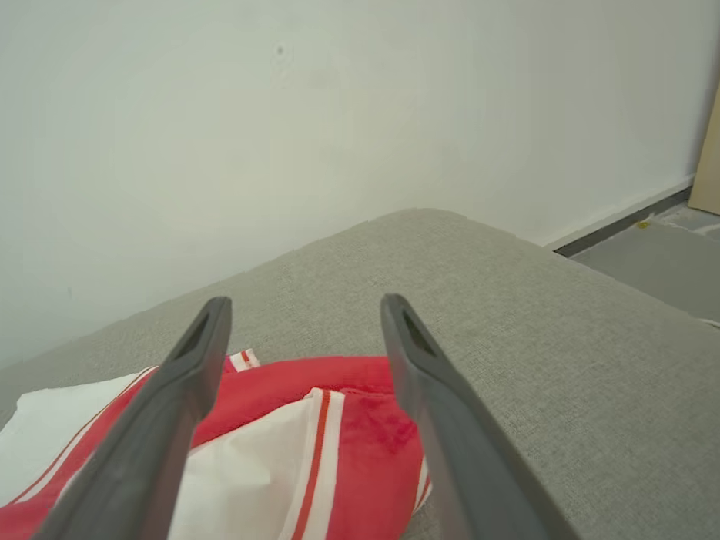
Looking at this photo, what's the depth of the garment located at 288,445 (centimeters)? Roughly is fine.
=> Looks like 16cm.
Tell me the distance from the viewpoint to pixel 340,460. (in centimeters) Roughly is fine.
=> Approximately 16cm.
Give me the direct distance from the garment located at 288,445 to pixel 399,249. (in centimeters) Roughly is fine.
=> Approximately 26cm.
Is pixel 264,474 nearer the camera than pixel 41,95 is? True or false?
=> true
Tell me the distance from the viewpoint to pixel 252,179. (in centimeters) Roughly is fine.
=> Looks like 54cm.
